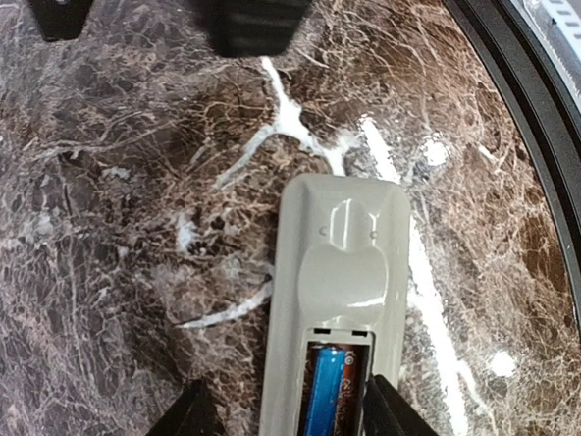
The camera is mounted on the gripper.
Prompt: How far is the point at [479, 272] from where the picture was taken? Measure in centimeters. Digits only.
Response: 12.9

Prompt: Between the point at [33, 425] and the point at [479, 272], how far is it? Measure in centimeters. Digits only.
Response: 23.5

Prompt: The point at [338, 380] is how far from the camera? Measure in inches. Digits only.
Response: 4.1

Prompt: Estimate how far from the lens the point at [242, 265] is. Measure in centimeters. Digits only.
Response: 13.3

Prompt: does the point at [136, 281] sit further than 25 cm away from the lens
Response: no

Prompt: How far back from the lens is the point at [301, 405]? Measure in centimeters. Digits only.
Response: 10.6

